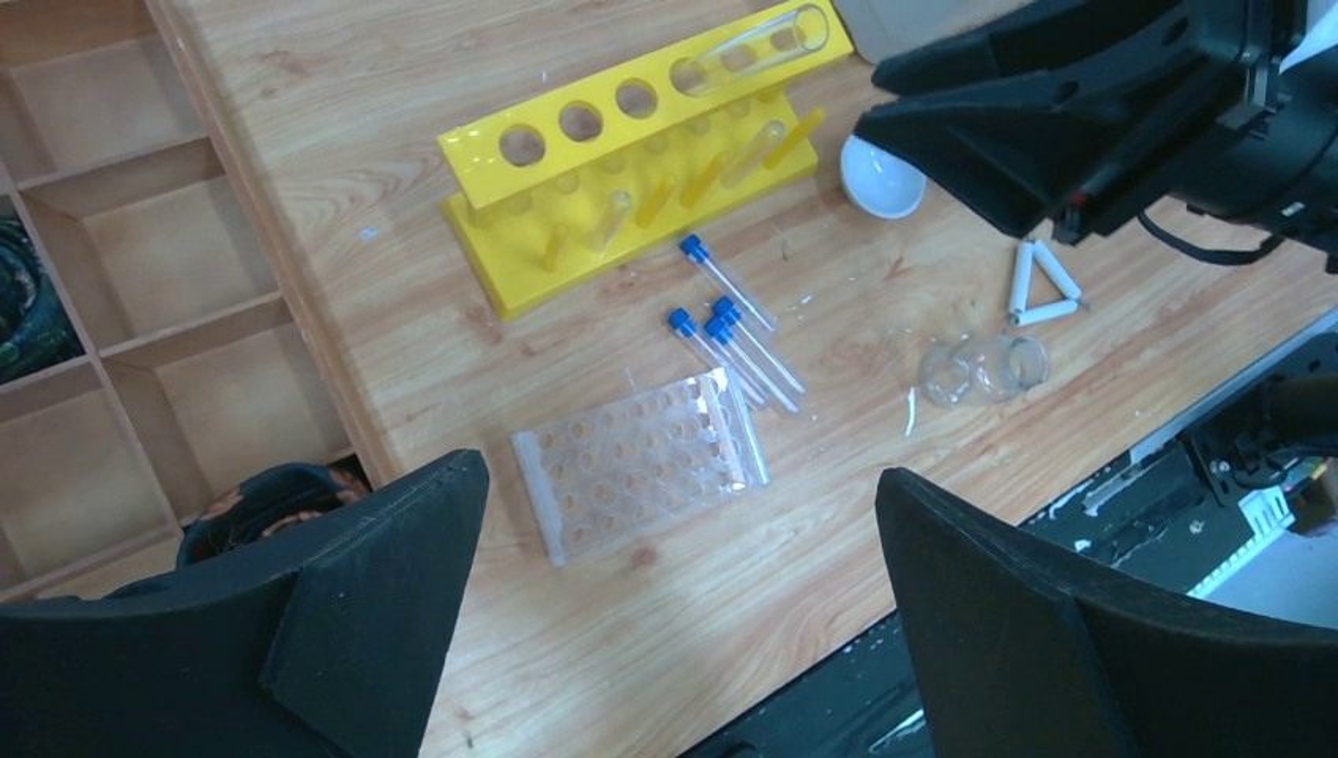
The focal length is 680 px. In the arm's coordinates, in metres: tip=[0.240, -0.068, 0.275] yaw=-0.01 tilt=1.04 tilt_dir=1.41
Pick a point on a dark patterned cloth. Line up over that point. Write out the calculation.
Dark patterned cloth: at (40, 343)
Where the gripper would land: (570, 477)
Offset right in the image: about -0.240 m
Offset up in the image: about 0.053 m
Image right, in the arm's axes = (cos(yaw), sin(yaw)) = (cos(-0.01), sin(-0.01)) = (1.000, -0.010)
Image up, in the arm's axes = (-sin(yaw), cos(yaw)) = (0.010, 1.000)
Move = offset right * image right + offset up * image up = -0.240 * (1.000, -0.010) + 0.053 * (0.010, 1.000) = (-0.239, 0.055) m
New position = tip + move = (0.240, -0.068) + (-0.239, 0.055) = (0.001, -0.013) m
Distance to move = sqrt((-0.239)^2 + 0.055^2) = 0.245 m
Lined up before the move (within 0.02 m)? 0.245 >= 0.02, so no
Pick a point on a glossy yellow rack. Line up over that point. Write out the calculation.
Glossy yellow rack: at (657, 158)
Where the gripper would land: (570, 477)
Offset right in the image: about 0.043 m
Offset up in the image: about 0.196 m
Image right, in the arm's axes = (cos(yaw), sin(yaw)) = (cos(-0.01), sin(-0.01)) = (1.000, -0.010)
Image up, in the arm's axes = (-sin(yaw), cos(yaw)) = (0.010, 1.000)
Move = offset right * image right + offset up * image up = 0.043 * (1.000, -0.010) + 0.196 * (0.010, 1.000) = (0.045, 0.196) m
New position = tip + move = (0.240, -0.068) + (0.045, 0.196) = (0.285, 0.128) m
Distance to move = sqrt(0.045^2 + 0.196^2) = 0.201 m
Lined up before the move (within 0.02 m)? 0.201 >= 0.02, so no
